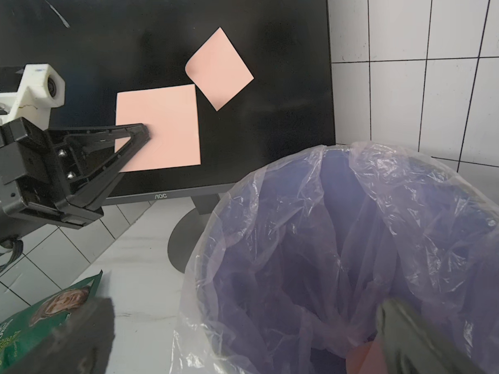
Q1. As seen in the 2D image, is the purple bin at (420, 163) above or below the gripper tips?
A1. Above

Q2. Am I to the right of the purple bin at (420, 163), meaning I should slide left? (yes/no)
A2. No

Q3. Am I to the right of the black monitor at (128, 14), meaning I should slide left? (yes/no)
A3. Yes

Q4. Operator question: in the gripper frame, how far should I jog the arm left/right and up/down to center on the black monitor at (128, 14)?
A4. 16.5 centimetres to the left, 7.8 centimetres up

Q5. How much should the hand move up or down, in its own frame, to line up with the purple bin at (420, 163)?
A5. 4.1 centimetres down

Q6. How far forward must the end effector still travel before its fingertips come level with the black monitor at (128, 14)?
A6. Approx. 34.9 centimetres

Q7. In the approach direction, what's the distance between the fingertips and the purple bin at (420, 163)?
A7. Approx. 17.8 centimetres

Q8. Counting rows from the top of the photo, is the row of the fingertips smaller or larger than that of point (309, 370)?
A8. Smaller

